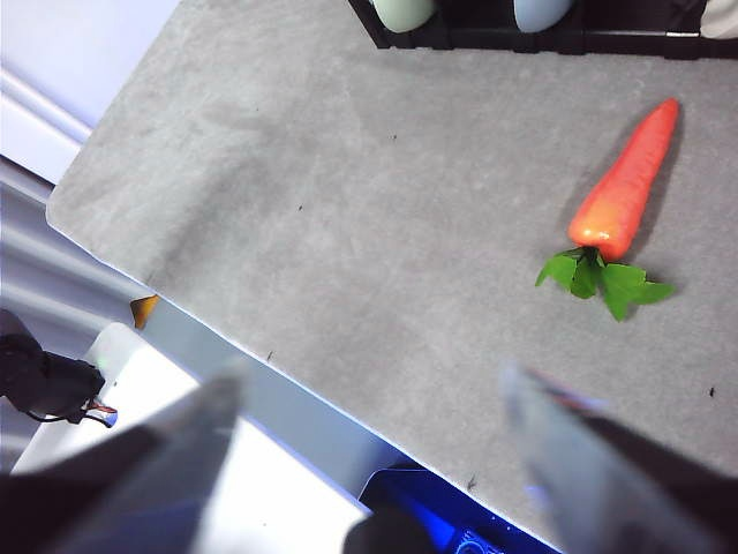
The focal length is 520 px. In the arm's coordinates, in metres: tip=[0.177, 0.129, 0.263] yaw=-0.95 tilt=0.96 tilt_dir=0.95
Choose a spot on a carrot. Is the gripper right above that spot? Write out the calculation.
Carrot: pixel (605, 222)
Where the gripper would land: (540, 495)
Gap right in the picture ~ 0.075 m
Gap up in the picture ~ 0.164 m
Picture right, in the arm's axes = (cos(yaw), sin(yaw)) = (cos(-0.95), sin(-0.95)) = (0.582, -0.813)
Picture up, in the arm's axes = (-sin(yaw), cos(yaw)) = (0.813, 0.582)
Move = gap right * picture right + gap up * picture up = 0.075 * (0.582, -0.813) + 0.164 * (0.813, 0.582) = (0.177, 0.034) m
Goal = tip + move = (0.177, 0.129) + (0.177, 0.034) = (0.354, 0.163) m
Distance to move = sqrt(0.177**2 + 0.034**2) = 0.180 m
Lined up (within 0.02 m)? 0.180 >= 0.02, so no
